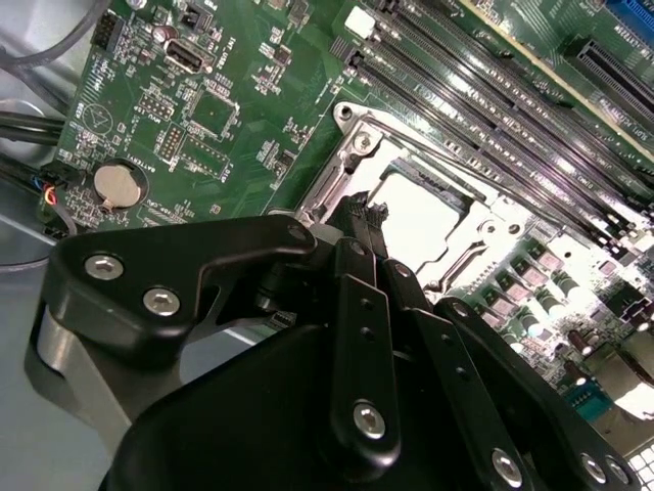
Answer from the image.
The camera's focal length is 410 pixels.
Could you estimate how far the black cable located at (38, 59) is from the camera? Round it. ~17 cm
